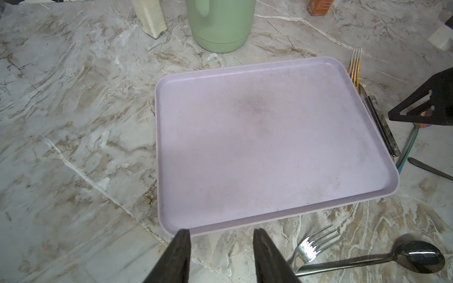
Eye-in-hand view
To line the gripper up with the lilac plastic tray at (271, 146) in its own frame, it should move 0.081 m to the right and 0.037 m down.
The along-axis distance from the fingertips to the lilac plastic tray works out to 0.178 m.
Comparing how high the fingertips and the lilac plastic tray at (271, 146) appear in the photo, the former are lower.
